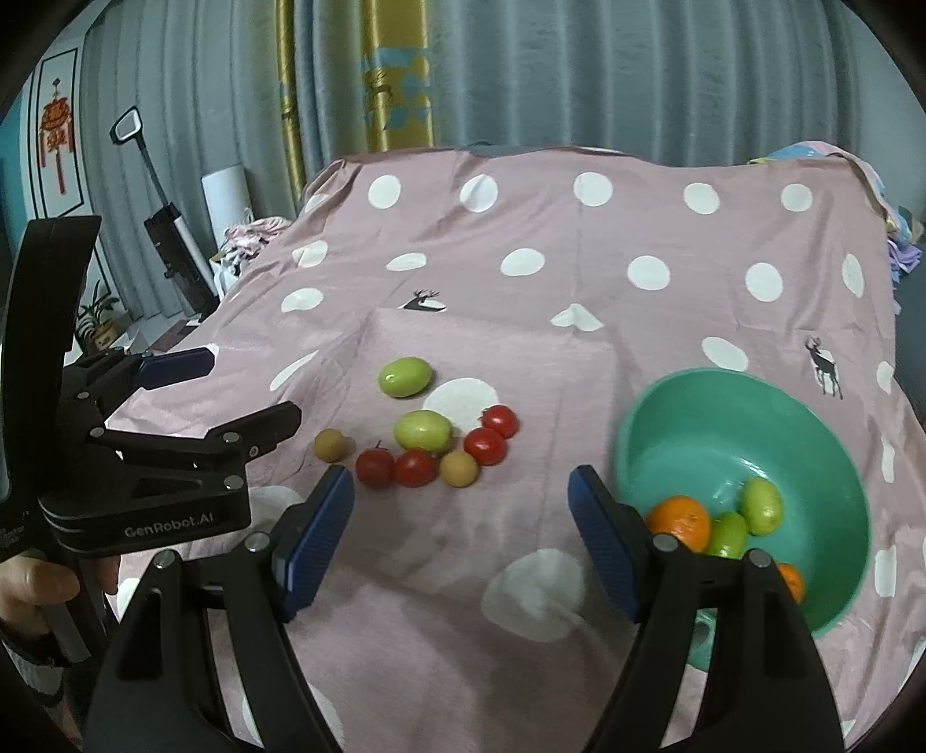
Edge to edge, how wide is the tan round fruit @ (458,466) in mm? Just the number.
27
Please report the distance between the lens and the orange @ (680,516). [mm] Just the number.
172
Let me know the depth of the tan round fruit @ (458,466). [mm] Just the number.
246
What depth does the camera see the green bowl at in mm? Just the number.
237
